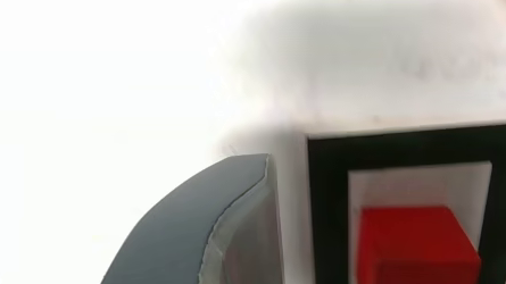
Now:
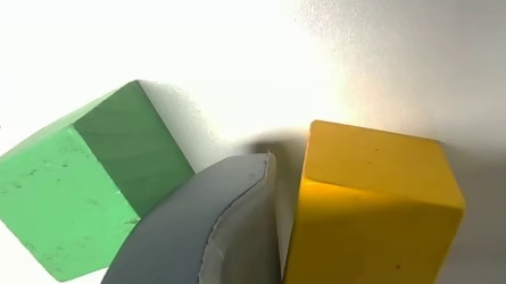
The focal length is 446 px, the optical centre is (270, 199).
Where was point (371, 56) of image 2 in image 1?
out of view
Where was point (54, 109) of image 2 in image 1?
out of view
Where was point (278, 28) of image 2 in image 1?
out of view
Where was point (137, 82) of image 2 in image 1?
out of view
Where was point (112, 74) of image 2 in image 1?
out of view
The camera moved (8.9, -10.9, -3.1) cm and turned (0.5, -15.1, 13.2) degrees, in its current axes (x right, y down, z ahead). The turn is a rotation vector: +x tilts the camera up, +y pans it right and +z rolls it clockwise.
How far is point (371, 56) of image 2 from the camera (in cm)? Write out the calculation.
Same point in image 1: out of view, so can't triangulate
Depth by eye: about 12.7 cm
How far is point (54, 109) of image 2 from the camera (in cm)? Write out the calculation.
Same point in image 1: out of view, so can't triangulate
Depth by eye: about 14.9 cm
